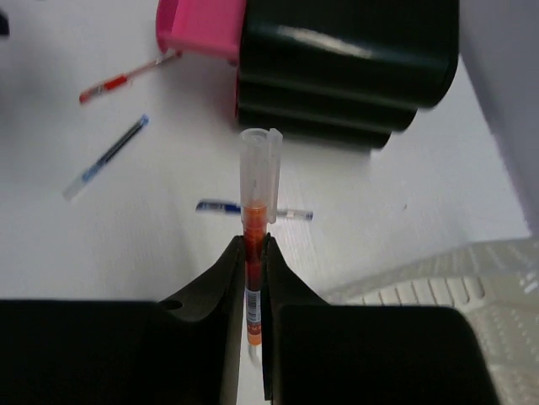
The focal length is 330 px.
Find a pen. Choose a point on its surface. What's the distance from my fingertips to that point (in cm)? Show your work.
Where the fingertips would meet: at (255, 244), depth: about 14.9 cm
Pen: at (76, 187), depth: about 41.2 cm
Forward = object depth - fingertip depth = 41.2 - 14.9 = 26.3 cm
Right of the fingertips: about -23.7 cm
Down from the fingertips: about -4.1 cm
Total distance = sqrt(forward^2 + right^2 + down^2) = sqrt(26.3^2 + (-23.7)^2 + (-4.1)^2) = 35.6 cm
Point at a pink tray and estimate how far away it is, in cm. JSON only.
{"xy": [205, 27], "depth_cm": 31.7}
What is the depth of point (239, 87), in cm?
34.2
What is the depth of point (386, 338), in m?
0.032
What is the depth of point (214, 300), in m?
0.078
